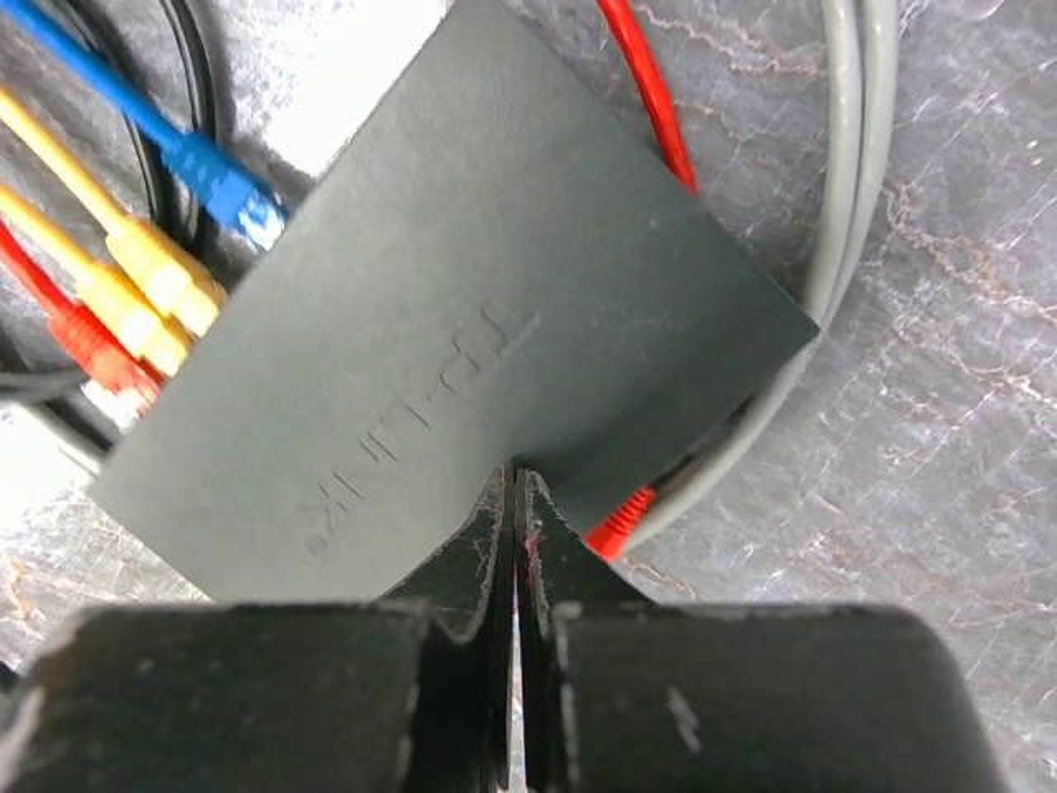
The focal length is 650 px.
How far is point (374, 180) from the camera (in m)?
0.133
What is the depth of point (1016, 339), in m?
0.164
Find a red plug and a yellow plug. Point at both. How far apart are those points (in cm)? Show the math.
Red plug: at (621, 529), depth ≈ 17.3 cm
Yellow plug: at (170, 276), depth ≈ 16.0 cm
Gap in the image plane ≈ 13.2 cm
Depth gap = 17.3 - 16.0 = 1.3 cm
Total distance = √(gap in the image plane² + depth gap²) = √(13.2² + 1.3²) = 13.3 cm
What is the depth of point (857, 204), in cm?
15.6
